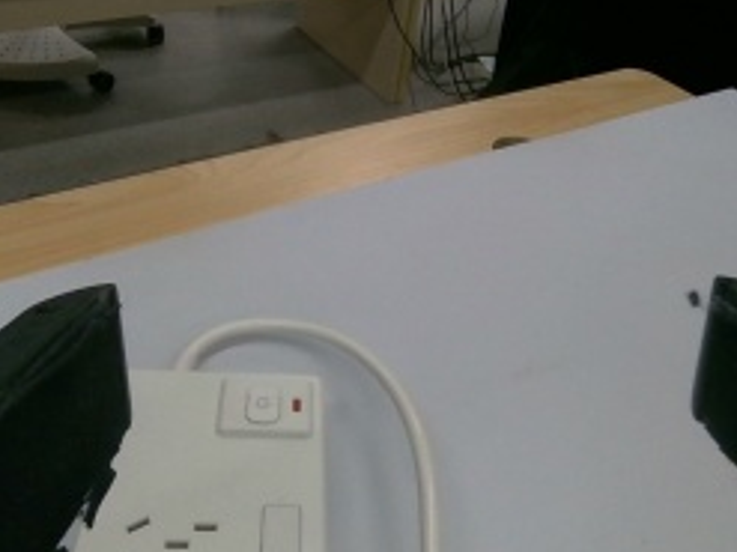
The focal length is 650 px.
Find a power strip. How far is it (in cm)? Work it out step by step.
Position in the image: (201, 550)
Opposite edges: (105, 499), (323, 499)
Span in pixels = 323 - 105 = 218 px
Physical span ≈ 7.8 cm
Distance = focal length * physical span / span in pixels = 650 * 7.8 / 218 = 23.3 cm
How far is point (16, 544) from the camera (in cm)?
6.6
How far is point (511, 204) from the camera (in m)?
0.437
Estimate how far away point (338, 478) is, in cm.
27.5
